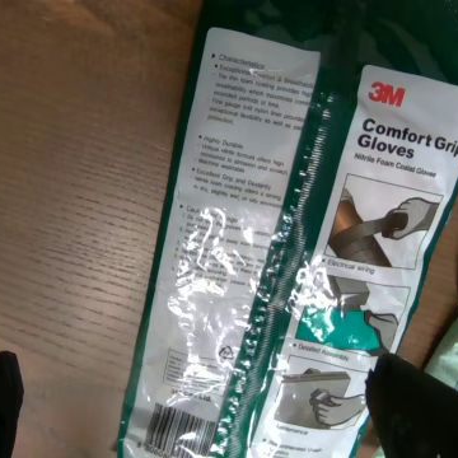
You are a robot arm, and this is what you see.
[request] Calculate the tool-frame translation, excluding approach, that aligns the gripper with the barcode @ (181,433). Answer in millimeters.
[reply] To line the gripper up with the barcode @ (181,433) in its own frame, it should move 5 mm left and 130 mm down.
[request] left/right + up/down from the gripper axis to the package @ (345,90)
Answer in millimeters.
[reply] The sideways and vertical offset from the gripper's axis to the package @ (345,90) is 67 mm right and 48 mm up.
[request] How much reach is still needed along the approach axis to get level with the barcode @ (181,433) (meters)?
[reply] It's 0.085 m.
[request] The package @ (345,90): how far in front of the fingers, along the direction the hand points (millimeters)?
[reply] 116 mm from the fingertips.
